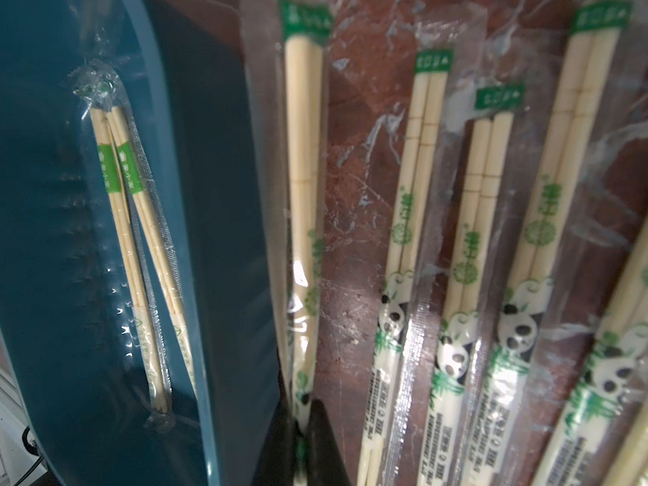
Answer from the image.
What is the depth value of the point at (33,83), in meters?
0.145 meters
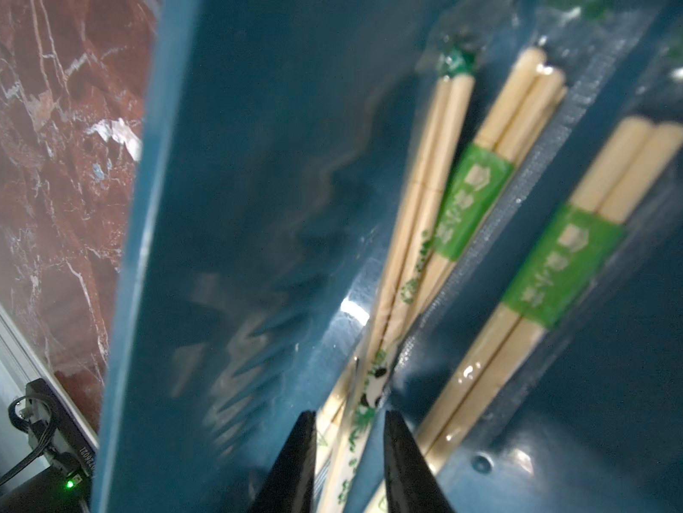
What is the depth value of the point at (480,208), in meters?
0.073 meters
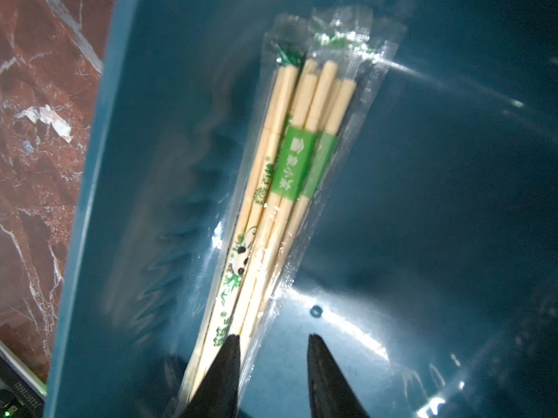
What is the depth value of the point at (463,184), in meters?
0.095 meters
